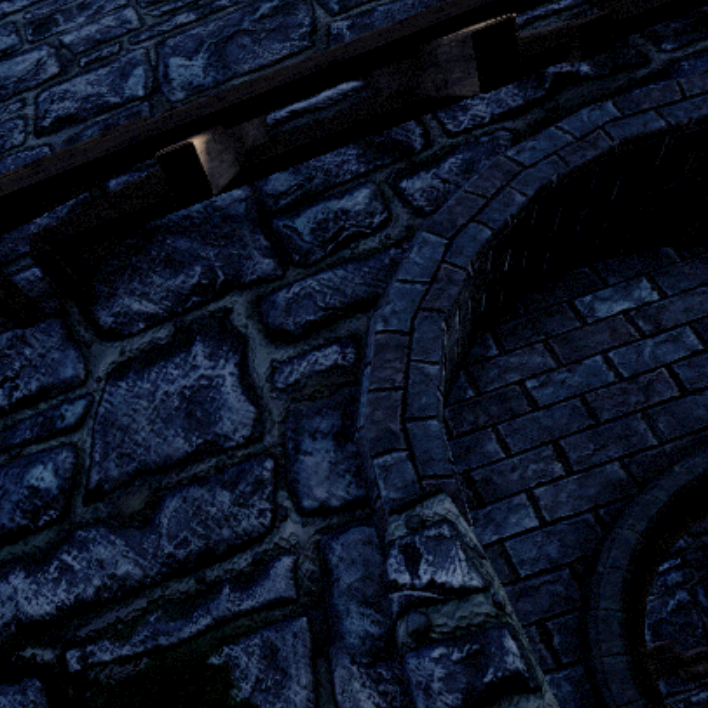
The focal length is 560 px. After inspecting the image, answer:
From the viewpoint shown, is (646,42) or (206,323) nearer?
(206,323)

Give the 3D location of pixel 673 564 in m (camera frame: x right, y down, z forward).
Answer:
(4.90, 3.30, 9.21)

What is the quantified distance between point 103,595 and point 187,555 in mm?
367

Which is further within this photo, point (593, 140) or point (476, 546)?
point (593, 140)

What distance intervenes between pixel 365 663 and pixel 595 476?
1608mm

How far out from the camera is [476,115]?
3.11 metres

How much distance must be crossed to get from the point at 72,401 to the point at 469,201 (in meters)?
2.09

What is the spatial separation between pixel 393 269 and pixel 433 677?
169cm

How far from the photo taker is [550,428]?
3053 millimetres

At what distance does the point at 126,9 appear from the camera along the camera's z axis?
424cm

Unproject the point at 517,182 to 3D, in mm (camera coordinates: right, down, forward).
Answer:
(728, -780, 2724)

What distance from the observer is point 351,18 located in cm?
372

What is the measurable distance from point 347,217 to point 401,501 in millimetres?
1492

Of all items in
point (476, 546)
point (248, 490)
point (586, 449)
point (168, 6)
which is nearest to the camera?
point (476, 546)

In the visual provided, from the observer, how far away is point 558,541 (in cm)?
276

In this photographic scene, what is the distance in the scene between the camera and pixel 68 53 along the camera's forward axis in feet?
13.3

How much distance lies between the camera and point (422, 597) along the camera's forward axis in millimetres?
1773

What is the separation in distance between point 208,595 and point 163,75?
336 centimetres

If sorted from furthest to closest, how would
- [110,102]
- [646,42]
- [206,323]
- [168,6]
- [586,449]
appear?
[168,6], [110,102], [646,42], [586,449], [206,323]

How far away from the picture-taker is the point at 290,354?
2.50 metres

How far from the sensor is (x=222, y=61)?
3704 mm

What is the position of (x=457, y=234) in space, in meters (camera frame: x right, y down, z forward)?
(0.45, -0.53, 2.61)

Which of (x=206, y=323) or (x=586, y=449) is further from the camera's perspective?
(x=586, y=449)
